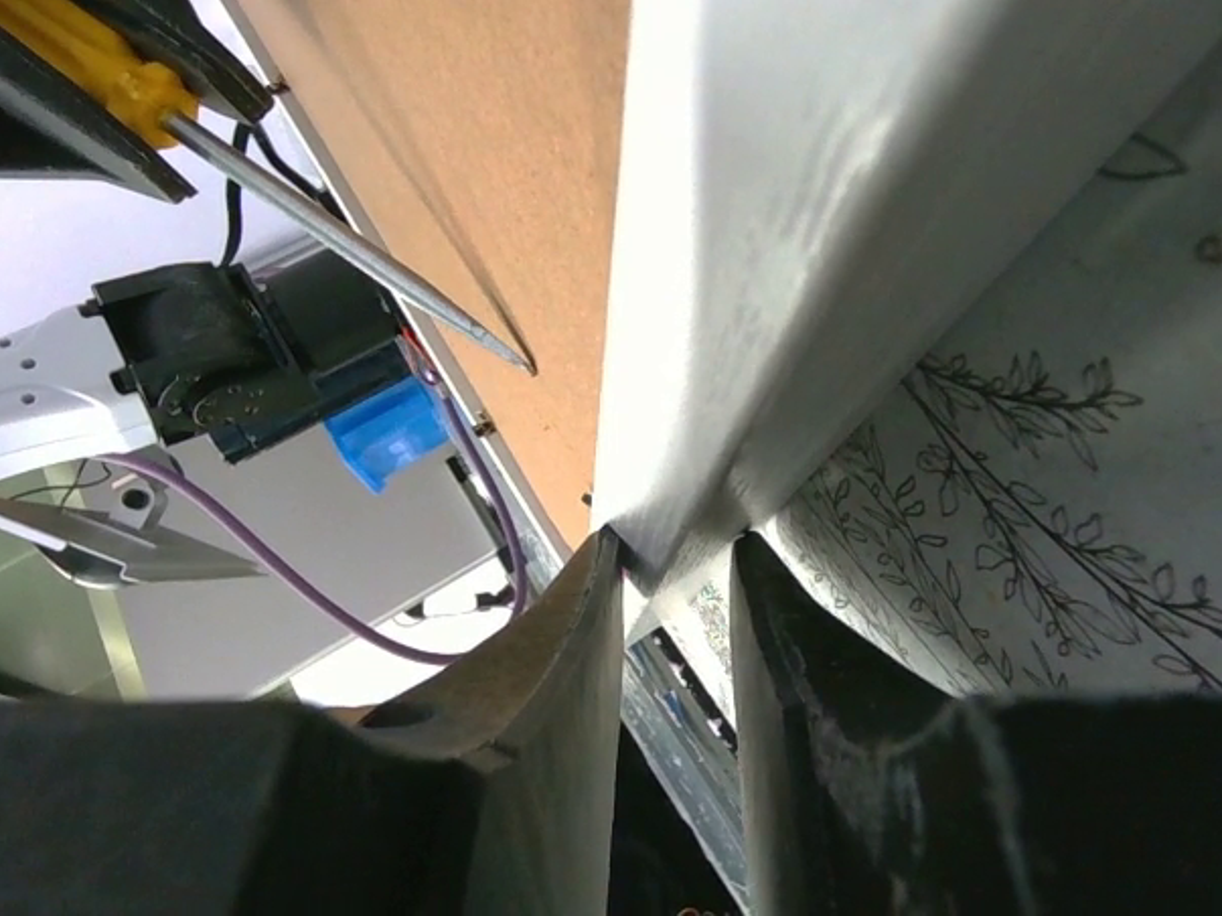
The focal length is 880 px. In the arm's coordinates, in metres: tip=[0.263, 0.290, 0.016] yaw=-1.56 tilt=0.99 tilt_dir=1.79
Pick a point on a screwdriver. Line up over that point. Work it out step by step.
Screwdriver: pixel (142, 94)
Where the gripper would land: (747, 505)
Offset right in the picture: about -0.123 m
Offset up in the picture: about 0.030 m
Picture right, in the arm's axes = (cos(yaw), sin(yaw)) = (cos(-1.56), sin(-1.56)) = (0.011, -1.000)
Picture up, in the arm's axes = (-sin(yaw), cos(yaw)) = (1.000, 0.011)
Move = offset right * picture right + offset up * picture up = -0.123 * (0.011, -1.000) + 0.030 * (1.000, 0.011) = (0.029, 0.123) m
New position = tip + move = (0.263, 0.290) + (0.029, 0.123) = (0.292, 0.413) m
Distance to move = sqrt(0.029^2 + 0.123^2) = 0.126 m
Already lined up (within 0.02 m)? 0.126 >= 0.02, so no
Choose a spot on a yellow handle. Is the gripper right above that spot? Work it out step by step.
Yellow handle: pixel (71, 39)
Where the gripper would land: (747, 505)
Offset right in the picture: about -0.140 m
Offset up in the picture: about 0.035 m
Picture right, in the arm's axes = (cos(yaw), sin(yaw)) = (cos(-1.56), sin(-1.56)) = (0.011, -1.000)
Picture up, in the arm's axes = (-sin(yaw), cos(yaw)) = (1.000, 0.011)
Move = offset right * picture right + offset up * picture up = -0.140 * (0.011, -1.000) + 0.035 * (1.000, 0.011) = (0.033, 0.140) m
New position = tip + move = (0.263, 0.290) + (0.033, 0.140) = (0.296, 0.430) m
Distance to move = sqrt(0.033^2 + 0.140^2) = 0.144 m
Lined up (within 0.02 m)? 0.144 >= 0.02, so no
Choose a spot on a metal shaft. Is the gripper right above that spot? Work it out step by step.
Metal shaft: pixel (238, 167)
Where the gripper would land: (747, 505)
Offset right in the picture: about -0.114 m
Offset up in the picture: about 0.014 m
Picture right, in the arm's axes = (cos(yaw), sin(yaw)) = (cos(-1.56), sin(-1.56)) = (0.011, -1.000)
Picture up, in the arm's axes = (-sin(yaw), cos(yaw)) = (1.000, 0.011)
Move = offset right * picture right + offset up * picture up = -0.114 * (0.011, -1.000) + 0.014 * (1.000, 0.011) = (0.013, 0.114) m
New position = tip + move = (0.263, 0.290) + (0.013, 0.114) = (0.276, 0.404) m
Distance to move = sqrt(0.013^2 + 0.114^2) = 0.115 m
Lined up (within 0.02 m)? 0.115 >= 0.02, so no
